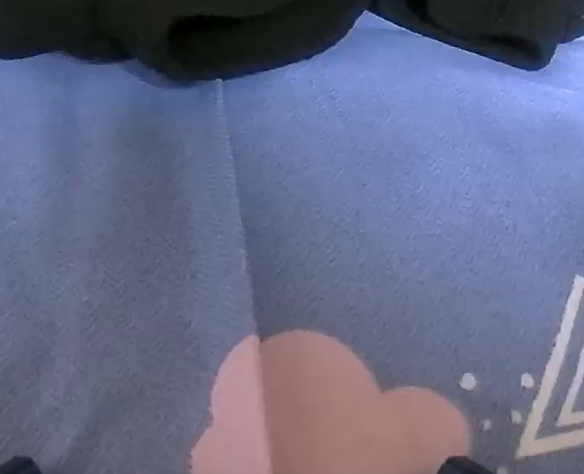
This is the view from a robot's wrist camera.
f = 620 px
Relative to the surface at column 157, row 455, the surface at column 114, row 237 is further back by 48 mm.
The surface at column 513, row 244 is at a depth of 206 mm.
The depth of the surface at column 291, row 130 is 239 mm.
The image puts the surface at column 419, row 32 at a depth of 283 mm.
Depth-wise, the surface at column 299, row 60 exceeds the surface at column 219, row 284 by 63 mm.
